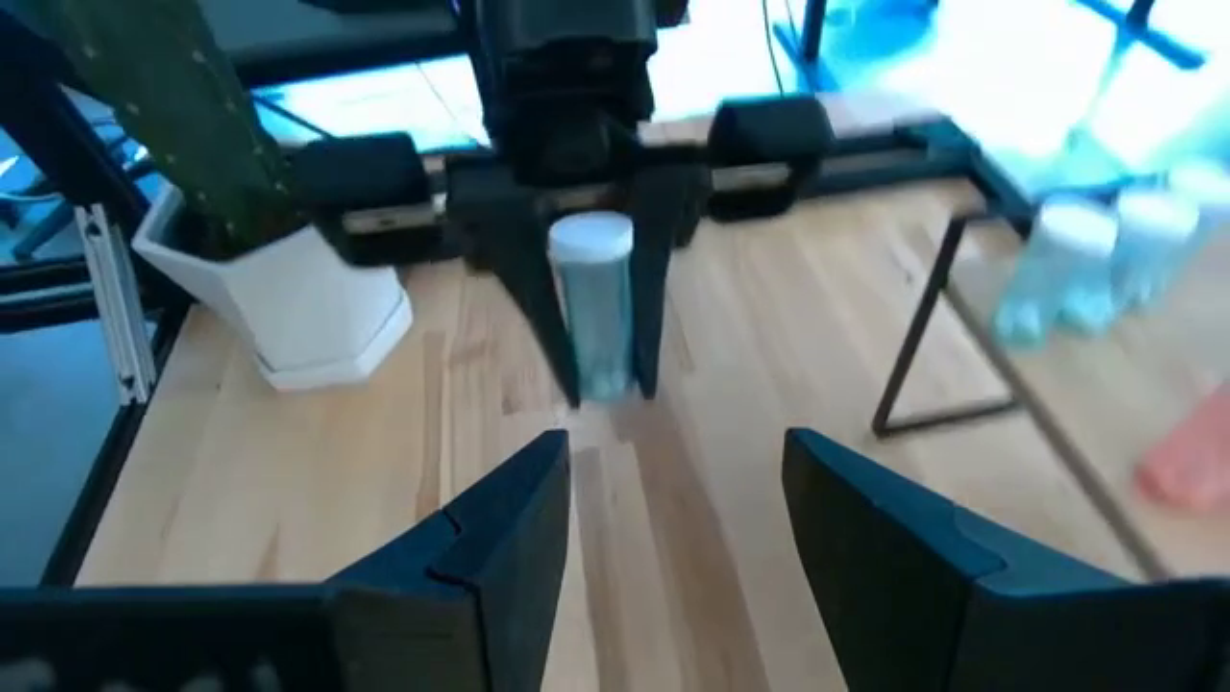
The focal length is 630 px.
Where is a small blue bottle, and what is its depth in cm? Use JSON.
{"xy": [590, 237], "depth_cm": 19.2}
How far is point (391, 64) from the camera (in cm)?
78.5
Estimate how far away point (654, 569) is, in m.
0.366
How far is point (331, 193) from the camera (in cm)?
20.4
